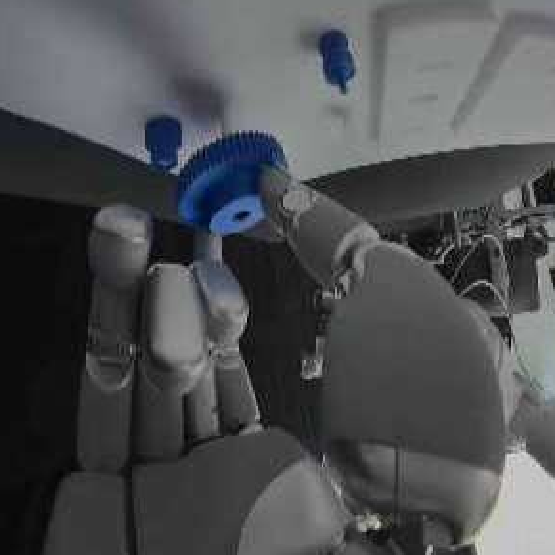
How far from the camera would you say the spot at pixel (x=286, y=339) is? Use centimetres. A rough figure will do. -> 183
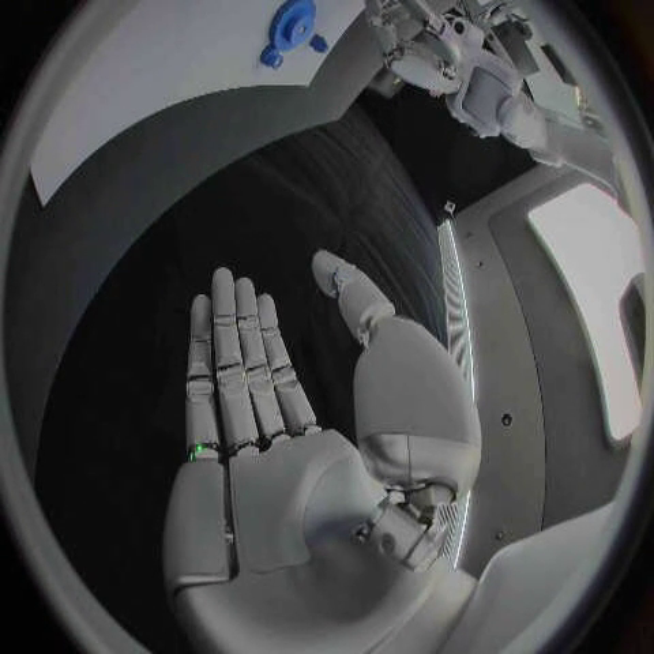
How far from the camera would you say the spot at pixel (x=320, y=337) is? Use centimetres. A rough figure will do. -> 64
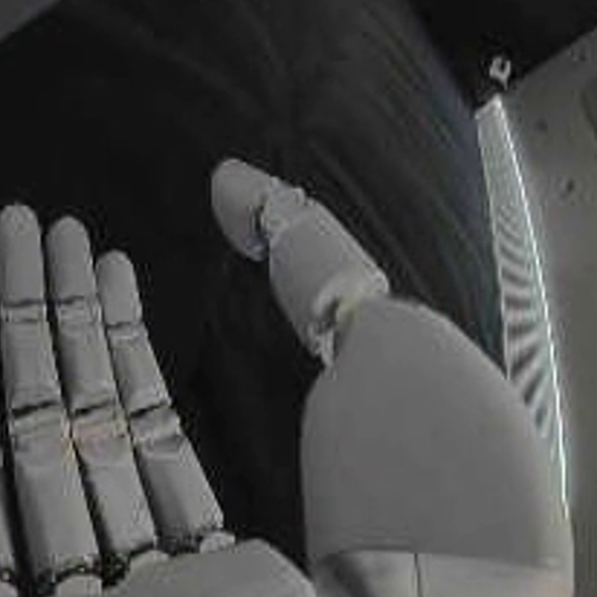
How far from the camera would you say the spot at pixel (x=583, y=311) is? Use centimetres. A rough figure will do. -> 187
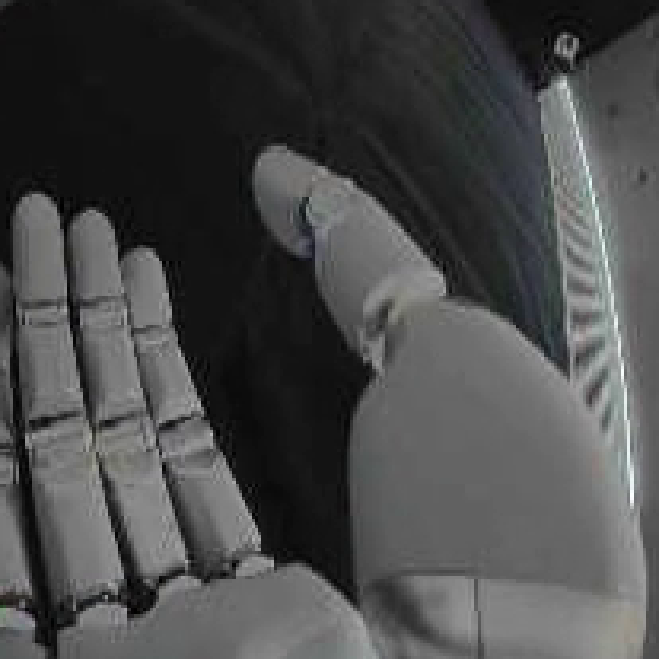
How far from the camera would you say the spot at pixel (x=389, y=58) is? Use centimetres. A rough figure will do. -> 126
